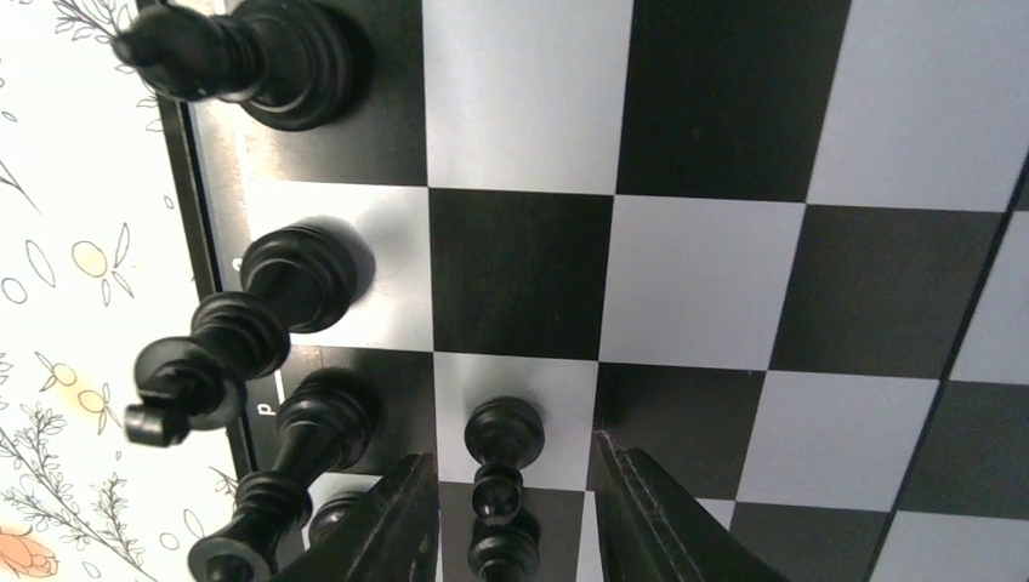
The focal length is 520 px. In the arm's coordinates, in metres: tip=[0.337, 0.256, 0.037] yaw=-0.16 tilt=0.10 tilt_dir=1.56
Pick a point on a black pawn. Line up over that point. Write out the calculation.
Black pawn: at (505, 439)
Spot straight below the gripper: (527, 473)
Error right in the image ≈ -0.005 m
Error up in the image ≈ 0.005 m
Image right, in the arm's axes = (cos(yaw), sin(yaw)) = (cos(-0.16), sin(-0.16)) = (0.987, -0.159)
Image up, in the arm's axes = (-sin(yaw), cos(yaw)) = (0.159, 0.987)
Move = error right * image right + error up * image up = -0.005 * (0.987, -0.159) + 0.005 * (0.159, 0.987) = (-0.004, 0.006) m
New position = tip + move = (0.337, 0.256) + (-0.004, 0.006) = (0.333, 0.262) m
Length of the move = sqrt((-0.004)^2 + 0.006^2) = 0.007 m
Lined up to begin with (within 0.02 m)? 0.007 < 0.02, so yes
